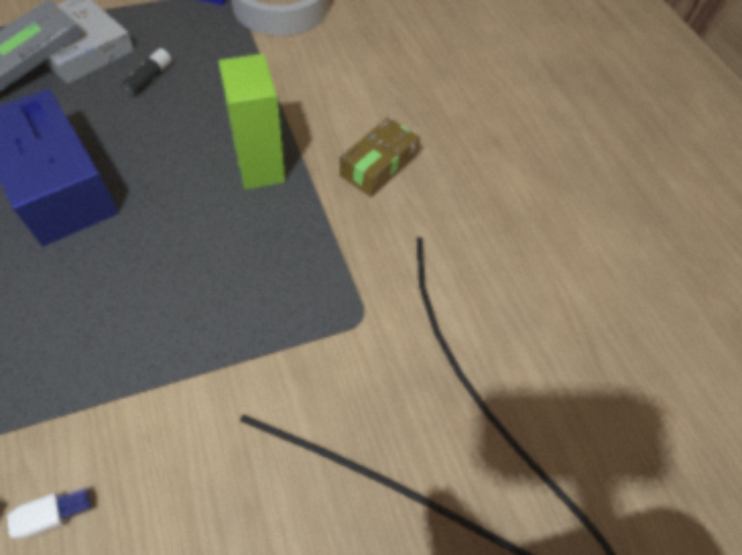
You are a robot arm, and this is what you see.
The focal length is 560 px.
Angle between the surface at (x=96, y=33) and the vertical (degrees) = 89
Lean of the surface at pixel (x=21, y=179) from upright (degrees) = 90
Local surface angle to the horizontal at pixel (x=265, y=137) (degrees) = 90
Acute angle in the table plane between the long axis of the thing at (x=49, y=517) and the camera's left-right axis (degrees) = 23
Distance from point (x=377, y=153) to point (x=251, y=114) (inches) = 4
